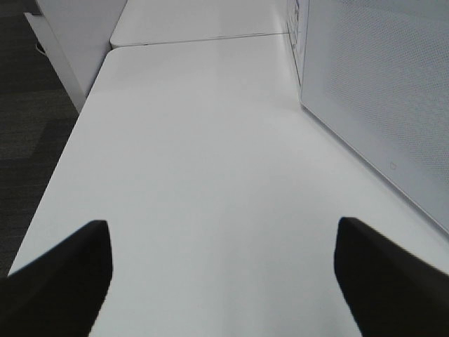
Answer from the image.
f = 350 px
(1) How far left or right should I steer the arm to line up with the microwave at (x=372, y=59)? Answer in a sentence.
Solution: I need to move sideways to line up with the microwave at (x=372, y=59), and the move is 0.159 meters to the right.
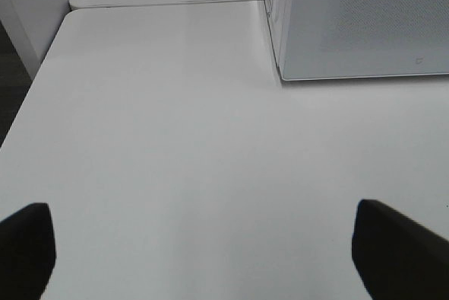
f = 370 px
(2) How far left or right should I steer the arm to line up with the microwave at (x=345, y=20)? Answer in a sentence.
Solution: I need to move sideways to line up with the microwave at (x=345, y=20), and the move is 0.165 meters to the right.
